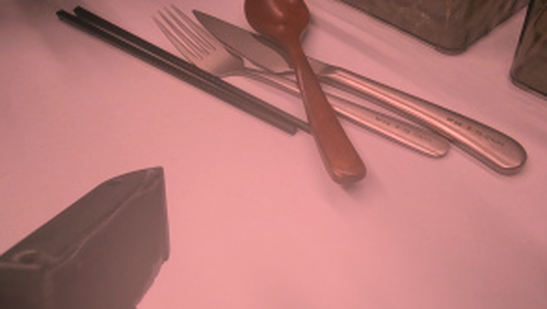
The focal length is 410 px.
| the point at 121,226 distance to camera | 6.9 cm. |
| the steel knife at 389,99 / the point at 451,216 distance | 7.1 cm. |
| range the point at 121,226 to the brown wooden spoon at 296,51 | 18.2 cm. |
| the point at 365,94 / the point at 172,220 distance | 11.4 cm. |
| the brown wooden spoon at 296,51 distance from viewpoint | 23.1 cm. |
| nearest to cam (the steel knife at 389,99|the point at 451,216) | The point at 451,216. |
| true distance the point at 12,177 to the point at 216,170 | 11.1 cm. |
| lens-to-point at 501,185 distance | 15.9 cm. |
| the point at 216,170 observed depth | 19.9 cm. |
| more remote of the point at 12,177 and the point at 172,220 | The point at 12,177. |
